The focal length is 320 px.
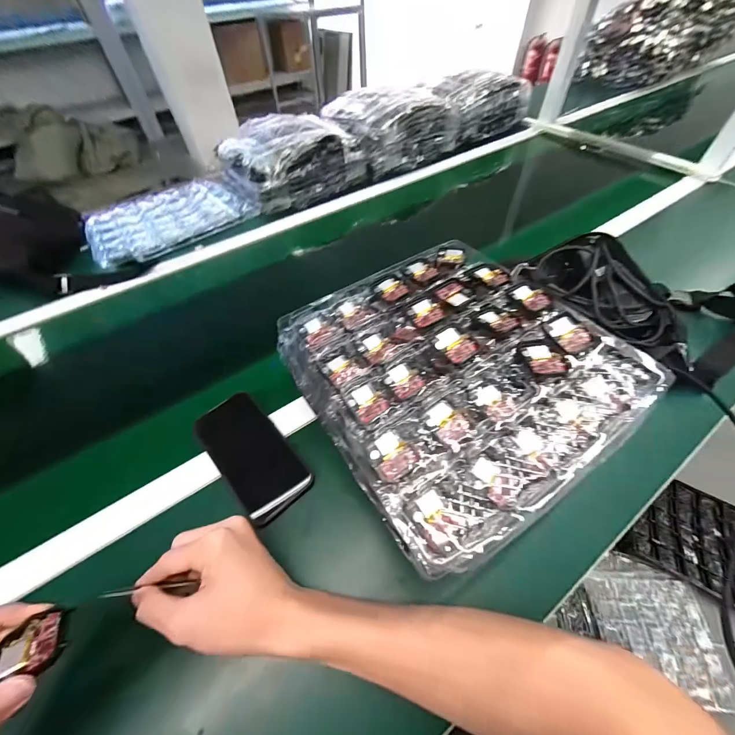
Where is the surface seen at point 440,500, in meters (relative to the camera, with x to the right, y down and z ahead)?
(0.056, 0.102, 0.249)

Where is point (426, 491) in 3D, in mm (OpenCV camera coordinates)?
(46, 96, 252)

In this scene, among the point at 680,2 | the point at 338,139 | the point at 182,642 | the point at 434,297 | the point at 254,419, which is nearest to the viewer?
the point at 182,642

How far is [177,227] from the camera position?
641 mm

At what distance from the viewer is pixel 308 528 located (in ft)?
1.151

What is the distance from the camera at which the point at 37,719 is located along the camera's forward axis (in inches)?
10.65

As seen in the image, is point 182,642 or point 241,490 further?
point 241,490

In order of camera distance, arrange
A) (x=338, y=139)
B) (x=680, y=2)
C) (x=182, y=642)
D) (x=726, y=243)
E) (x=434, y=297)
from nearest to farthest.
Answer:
(x=182, y=642), (x=434, y=297), (x=338, y=139), (x=726, y=243), (x=680, y=2)

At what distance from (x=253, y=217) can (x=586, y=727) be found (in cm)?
85.7

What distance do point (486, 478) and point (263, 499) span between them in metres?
0.246

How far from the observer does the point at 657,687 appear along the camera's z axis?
8.82 inches

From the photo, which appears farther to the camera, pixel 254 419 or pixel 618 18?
pixel 618 18

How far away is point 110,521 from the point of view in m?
0.356

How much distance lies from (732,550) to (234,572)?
1333 millimetres

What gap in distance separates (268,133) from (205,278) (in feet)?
1.149

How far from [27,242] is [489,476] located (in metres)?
0.899

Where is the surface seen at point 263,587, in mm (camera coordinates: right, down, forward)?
(-83, 176, 258)

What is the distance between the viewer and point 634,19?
1.120 m

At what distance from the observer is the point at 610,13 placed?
3.836 feet

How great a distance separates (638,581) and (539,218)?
1166mm

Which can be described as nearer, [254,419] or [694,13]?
[254,419]

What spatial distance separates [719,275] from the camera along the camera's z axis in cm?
89.4

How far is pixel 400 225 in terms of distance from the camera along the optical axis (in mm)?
945
